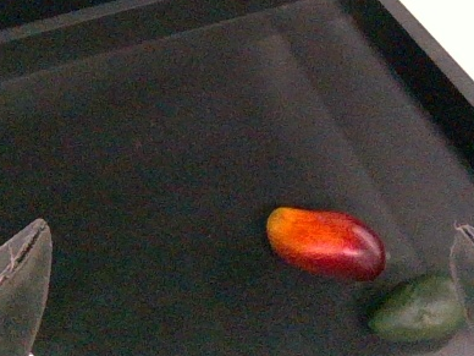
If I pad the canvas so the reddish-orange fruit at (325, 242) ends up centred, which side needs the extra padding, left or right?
right
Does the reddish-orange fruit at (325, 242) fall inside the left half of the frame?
no
